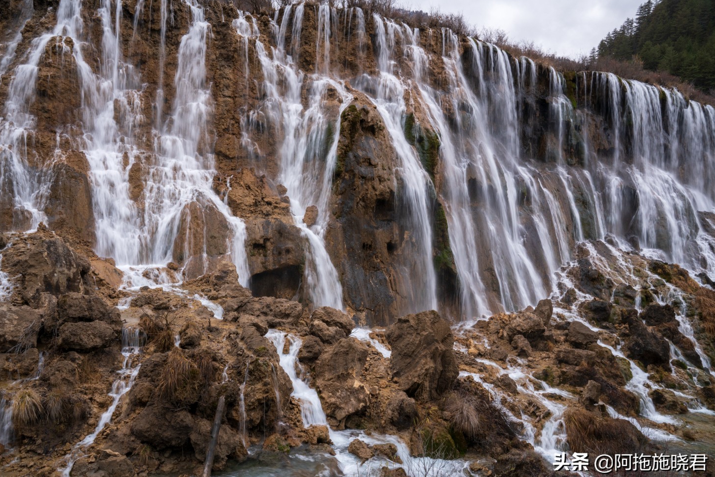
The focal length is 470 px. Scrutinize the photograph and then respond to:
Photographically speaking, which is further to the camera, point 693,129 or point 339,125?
point 693,129

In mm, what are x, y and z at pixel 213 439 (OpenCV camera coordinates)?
(-2182, 3039, 6992)

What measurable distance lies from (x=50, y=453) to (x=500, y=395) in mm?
8552

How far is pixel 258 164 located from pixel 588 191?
59.8 feet

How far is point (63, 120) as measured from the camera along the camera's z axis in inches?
586

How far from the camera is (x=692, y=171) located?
30.4 metres

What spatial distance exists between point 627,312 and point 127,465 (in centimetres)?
1662

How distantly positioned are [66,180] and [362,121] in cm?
928

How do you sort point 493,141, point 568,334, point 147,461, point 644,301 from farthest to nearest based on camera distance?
point 493,141 → point 644,301 → point 568,334 → point 147,461

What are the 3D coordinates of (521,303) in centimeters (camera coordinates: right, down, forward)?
(652, 260, 1853)

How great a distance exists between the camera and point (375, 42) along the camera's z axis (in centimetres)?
2254

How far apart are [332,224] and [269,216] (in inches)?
80.4

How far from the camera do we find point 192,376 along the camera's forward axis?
736cm

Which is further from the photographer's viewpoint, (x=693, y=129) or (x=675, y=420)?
(x=693, y=129)

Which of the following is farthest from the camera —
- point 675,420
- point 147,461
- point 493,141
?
point 493,141

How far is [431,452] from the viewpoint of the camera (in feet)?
26.7

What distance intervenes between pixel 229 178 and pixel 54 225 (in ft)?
18.1

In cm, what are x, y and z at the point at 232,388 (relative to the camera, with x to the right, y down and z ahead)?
(-205, 246, 759)

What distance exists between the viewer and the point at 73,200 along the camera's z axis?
13135 millimetres

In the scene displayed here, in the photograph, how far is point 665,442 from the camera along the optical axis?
32.5 ft

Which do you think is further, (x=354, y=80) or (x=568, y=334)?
(x=354, y=80)

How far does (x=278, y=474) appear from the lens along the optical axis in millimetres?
6951

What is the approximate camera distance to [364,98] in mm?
19192
